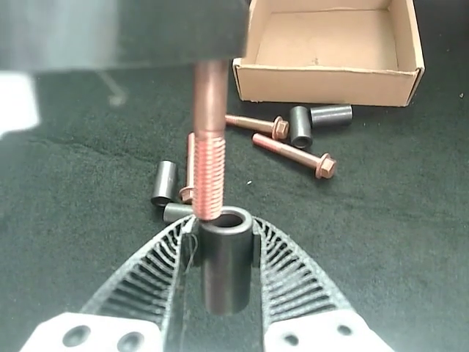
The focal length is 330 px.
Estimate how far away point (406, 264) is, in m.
0.22
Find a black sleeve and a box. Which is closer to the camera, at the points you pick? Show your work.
Black sleeve: at (226, 265), depth: about 12.0 cm
Box: at (330, 73), depth: about 27.6 cm
Comparison: 12.0 < 27.6
Closer: black sleeve
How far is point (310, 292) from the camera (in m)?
0.09
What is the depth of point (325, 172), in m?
0.26
